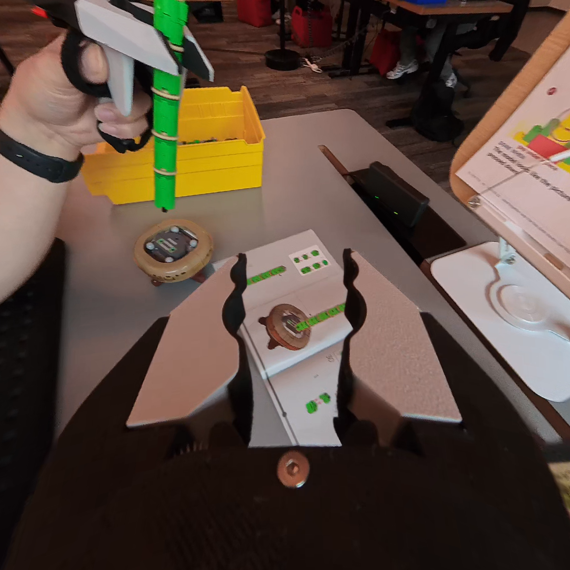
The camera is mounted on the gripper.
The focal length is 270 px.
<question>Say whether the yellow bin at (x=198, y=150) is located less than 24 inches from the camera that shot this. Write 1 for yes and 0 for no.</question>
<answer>1</answer>
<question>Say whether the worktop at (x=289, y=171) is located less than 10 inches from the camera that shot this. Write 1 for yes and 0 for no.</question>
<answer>0</answer>
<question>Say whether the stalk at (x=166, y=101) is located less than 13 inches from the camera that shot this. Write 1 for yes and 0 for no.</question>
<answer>1</answer>
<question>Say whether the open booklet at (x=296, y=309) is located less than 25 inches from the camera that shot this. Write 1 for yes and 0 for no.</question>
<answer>1</answer>
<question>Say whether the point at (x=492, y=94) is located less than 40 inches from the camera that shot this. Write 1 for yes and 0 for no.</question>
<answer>0</answer>
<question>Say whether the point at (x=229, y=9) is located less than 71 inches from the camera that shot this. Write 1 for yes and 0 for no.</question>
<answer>0</answer>
